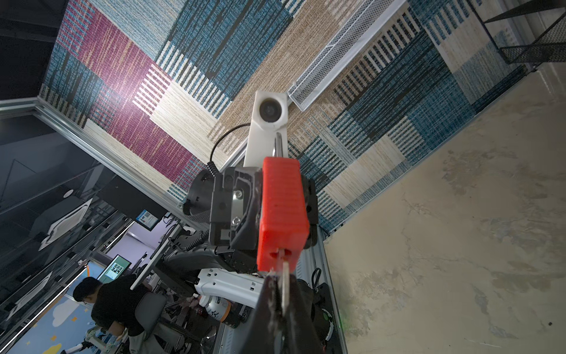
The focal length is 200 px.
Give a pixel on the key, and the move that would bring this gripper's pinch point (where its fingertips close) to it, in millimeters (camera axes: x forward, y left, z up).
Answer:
[285,277], offset (-9, -3, 9)

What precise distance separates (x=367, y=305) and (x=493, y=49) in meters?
0.679

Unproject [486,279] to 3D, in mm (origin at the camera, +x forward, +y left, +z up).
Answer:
(316, -329, -156)

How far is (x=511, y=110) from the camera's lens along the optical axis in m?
0.455

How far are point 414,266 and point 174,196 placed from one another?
0.726m

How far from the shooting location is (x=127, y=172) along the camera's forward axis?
2.140ft

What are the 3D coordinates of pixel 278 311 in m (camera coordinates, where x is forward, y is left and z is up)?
(0.077, 0.001, -0.050)

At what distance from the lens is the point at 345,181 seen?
2.224ft

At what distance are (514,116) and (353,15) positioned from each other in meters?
0.417

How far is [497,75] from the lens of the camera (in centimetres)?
53.8

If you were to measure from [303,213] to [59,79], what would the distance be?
0.845 meters

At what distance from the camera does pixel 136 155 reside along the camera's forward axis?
0.653 m

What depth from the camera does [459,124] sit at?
0.590 metres

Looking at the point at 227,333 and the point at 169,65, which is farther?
the point at 227,333

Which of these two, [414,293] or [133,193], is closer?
[414,293]

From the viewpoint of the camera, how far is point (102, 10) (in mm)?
500

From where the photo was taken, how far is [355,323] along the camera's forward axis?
0.431 m
